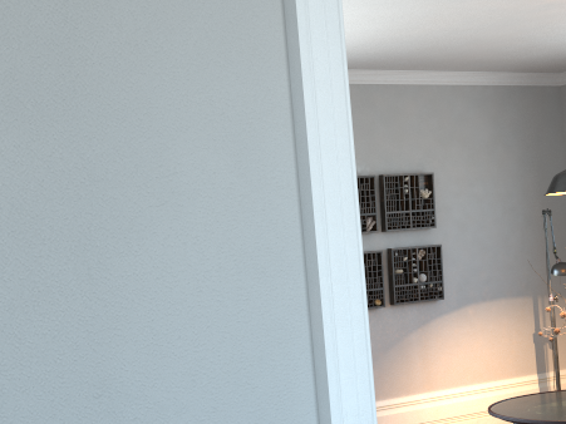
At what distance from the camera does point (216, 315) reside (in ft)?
6.90

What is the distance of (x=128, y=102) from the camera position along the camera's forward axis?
205 cm

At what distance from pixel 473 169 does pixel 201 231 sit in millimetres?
6735

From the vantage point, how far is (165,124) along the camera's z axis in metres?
2.08

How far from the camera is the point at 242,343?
213cm

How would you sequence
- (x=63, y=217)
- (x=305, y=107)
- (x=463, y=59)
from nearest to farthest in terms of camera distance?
(x=63, y=217), (x=305, y=107), (x=463, y=59)

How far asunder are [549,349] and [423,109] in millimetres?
2208

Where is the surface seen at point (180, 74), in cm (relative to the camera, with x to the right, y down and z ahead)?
(-19, -26, 211)

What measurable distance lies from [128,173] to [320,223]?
15.7 inches

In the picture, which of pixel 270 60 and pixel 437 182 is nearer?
pixel 270 60

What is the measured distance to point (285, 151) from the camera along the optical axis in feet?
7.26

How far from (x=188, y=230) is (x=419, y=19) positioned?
15.3 ft

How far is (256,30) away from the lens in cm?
220

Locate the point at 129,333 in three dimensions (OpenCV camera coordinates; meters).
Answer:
(-0.28, 0.22, 2.01)

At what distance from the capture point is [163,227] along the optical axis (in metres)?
2.06

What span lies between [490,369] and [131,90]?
6931mm

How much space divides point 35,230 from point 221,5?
58cm

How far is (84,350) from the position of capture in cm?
196

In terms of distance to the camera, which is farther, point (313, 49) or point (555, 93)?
point (555, 93)

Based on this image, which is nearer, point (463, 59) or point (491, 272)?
point (463, 59)

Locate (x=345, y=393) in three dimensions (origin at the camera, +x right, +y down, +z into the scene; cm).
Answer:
(13, 36, 222)

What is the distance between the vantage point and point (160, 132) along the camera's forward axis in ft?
6.81

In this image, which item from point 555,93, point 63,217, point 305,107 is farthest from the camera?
point 555,93
